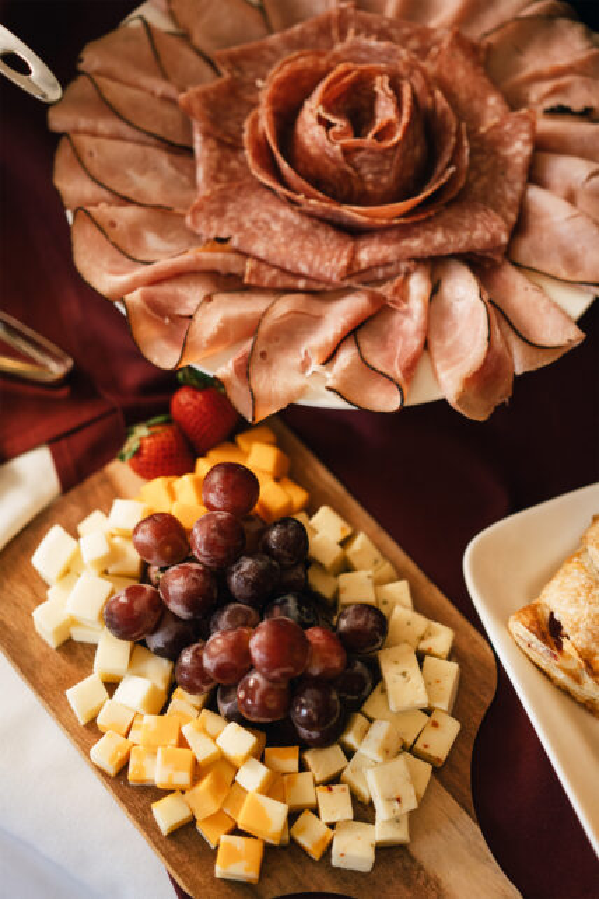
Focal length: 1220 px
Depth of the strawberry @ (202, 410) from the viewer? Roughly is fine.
52 cm.
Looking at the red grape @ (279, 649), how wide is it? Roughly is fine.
2 cm.
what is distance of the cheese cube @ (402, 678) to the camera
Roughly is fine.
47 cm.
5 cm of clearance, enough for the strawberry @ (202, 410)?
Yes.
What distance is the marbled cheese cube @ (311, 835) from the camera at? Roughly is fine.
45 cm.
